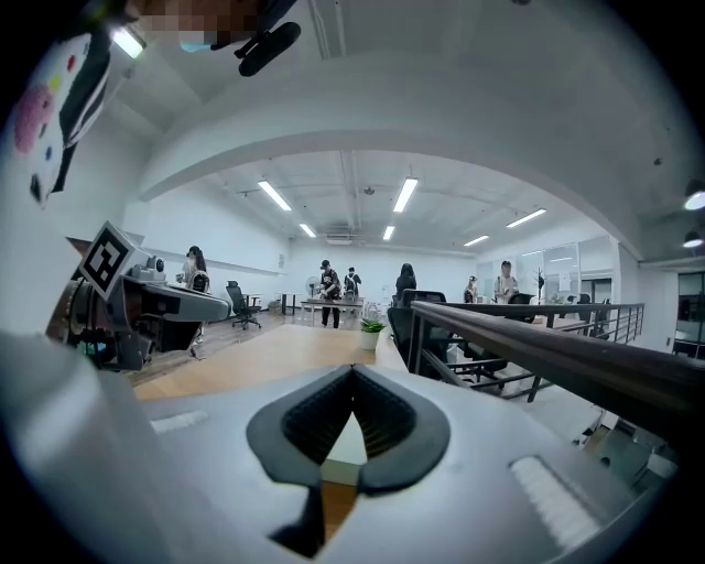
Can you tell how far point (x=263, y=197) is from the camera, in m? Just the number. 3.92
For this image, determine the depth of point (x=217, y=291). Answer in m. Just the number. 3.46
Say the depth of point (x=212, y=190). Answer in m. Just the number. 2.81
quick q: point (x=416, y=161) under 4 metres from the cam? Yes
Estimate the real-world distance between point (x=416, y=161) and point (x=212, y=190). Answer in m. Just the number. 4.46
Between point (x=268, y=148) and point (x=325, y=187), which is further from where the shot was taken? point (x=325, y=187)
